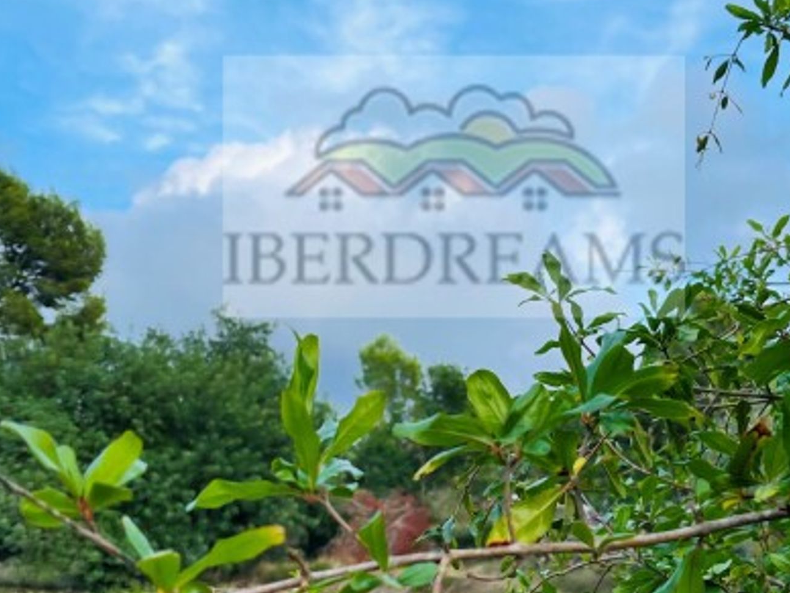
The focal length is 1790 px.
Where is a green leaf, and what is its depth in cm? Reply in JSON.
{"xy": [236, 550], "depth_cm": 84.0}
